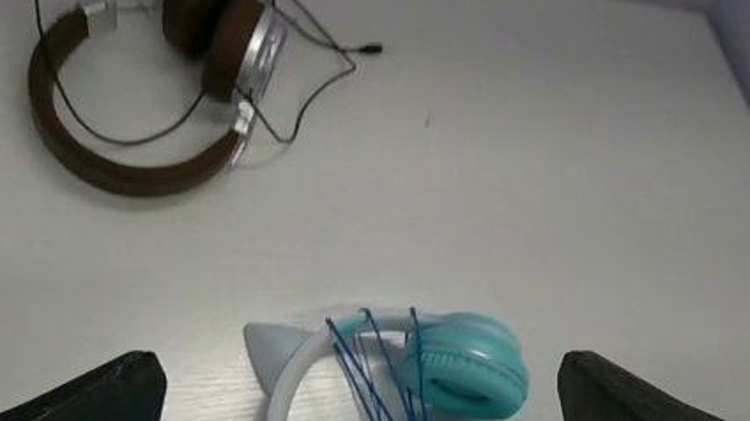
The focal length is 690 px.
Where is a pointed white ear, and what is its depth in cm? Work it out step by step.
Pixel: (271, 342)
Edge pixels: (244, 330), (287, 361)
Size in pixels = sqrt((287 - 244)**2 + (361 - 330)**2) = 53 px
Real size ~ 3.6 cm
Distance from the camera = focal length * real size / size in pixels = 690 * 3.6 / 53 = 46.9 cm
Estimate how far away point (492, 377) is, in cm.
45.3
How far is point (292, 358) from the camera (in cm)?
47.0
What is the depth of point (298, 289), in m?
0.500
